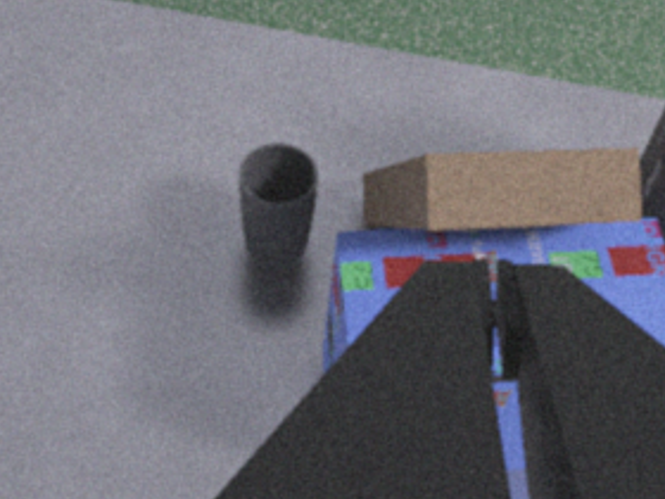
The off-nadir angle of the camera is 33°.
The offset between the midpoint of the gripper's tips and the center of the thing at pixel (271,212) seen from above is 17.5 cm.
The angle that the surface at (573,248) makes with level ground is 0°.
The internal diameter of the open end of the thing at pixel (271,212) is 2.8 cm.
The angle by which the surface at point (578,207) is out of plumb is 56°.
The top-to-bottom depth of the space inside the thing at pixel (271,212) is 3.9 cm.
